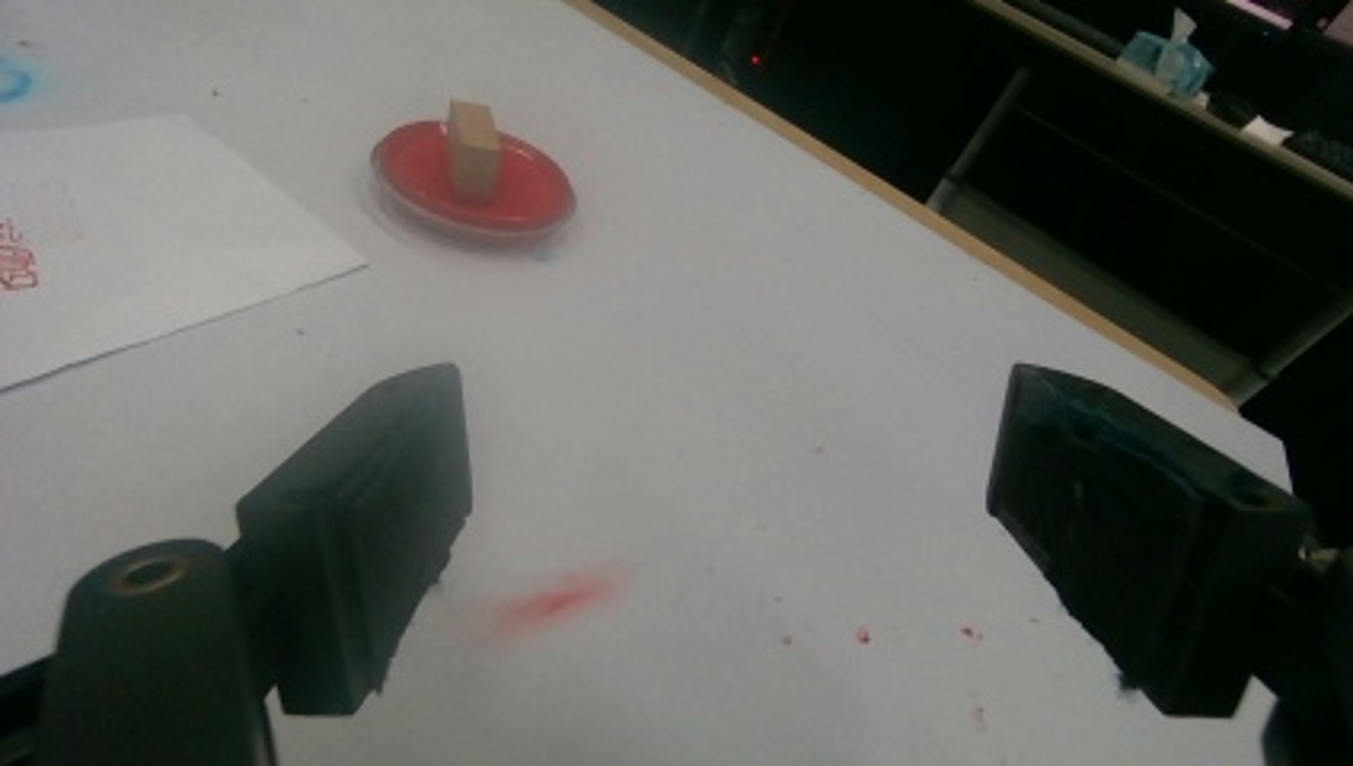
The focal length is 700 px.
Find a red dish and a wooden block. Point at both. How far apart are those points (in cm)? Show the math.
Red dish: pixel (524, 215), depth ~ 26.5 cm
Wooden block: pixel (470, 135), depth ~ 24.8 cm
Offset across the image ~ 2.9 cm
Depth offset = 26.5 - 24.8 = 1.7 cm
Straight-line distance = sqrt(offset across the image**2 + depth offset**2) = sqrt(2.9**2 + 1.7**2) = 3.4 cm
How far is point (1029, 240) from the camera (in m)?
1.646
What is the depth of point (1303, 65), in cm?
129.4
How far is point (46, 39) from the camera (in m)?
0.266
